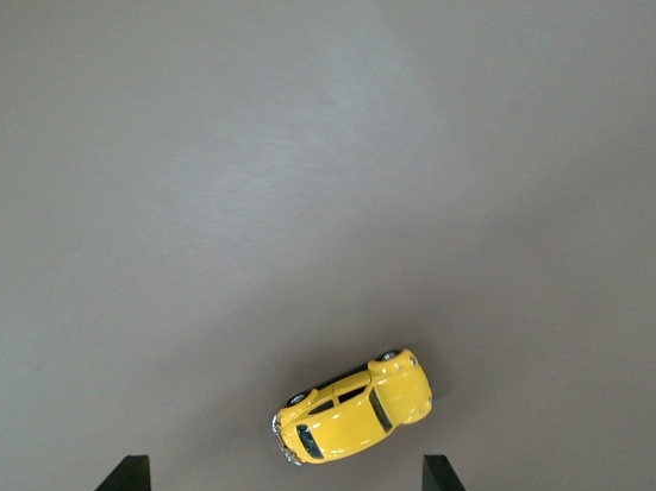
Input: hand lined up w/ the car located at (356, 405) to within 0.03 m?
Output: No.
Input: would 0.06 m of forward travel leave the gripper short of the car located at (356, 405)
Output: Yes.
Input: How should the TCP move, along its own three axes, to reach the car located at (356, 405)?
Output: Right: 0.035 m; down: 0.021 m; forward: 0.122 m.
